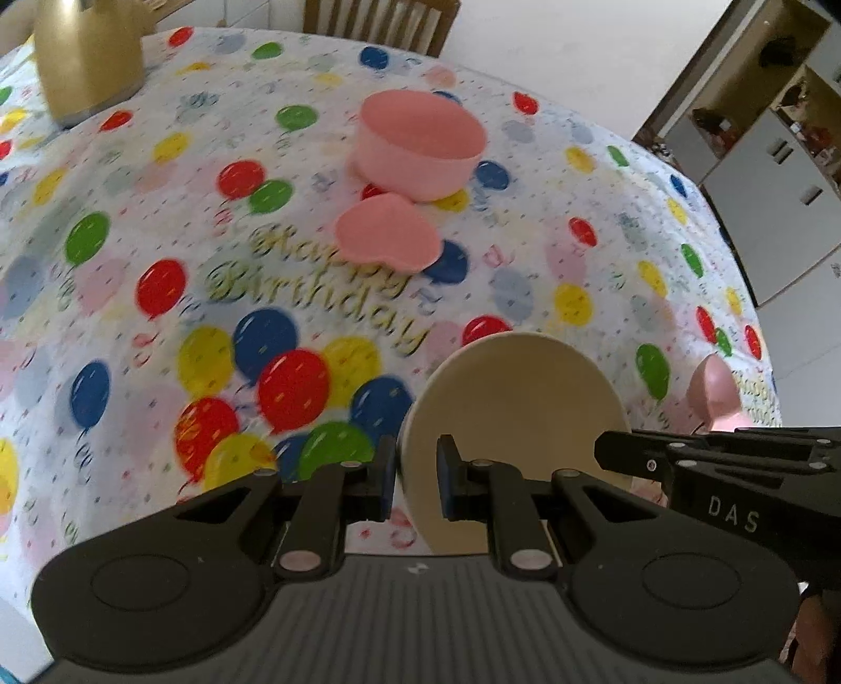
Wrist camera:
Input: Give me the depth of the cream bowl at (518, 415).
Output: 19 cm
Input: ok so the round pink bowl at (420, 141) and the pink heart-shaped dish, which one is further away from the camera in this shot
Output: the round pink bowl
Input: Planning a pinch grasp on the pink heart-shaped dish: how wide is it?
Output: 8 cm
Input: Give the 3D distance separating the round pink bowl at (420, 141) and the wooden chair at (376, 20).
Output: 91 cm
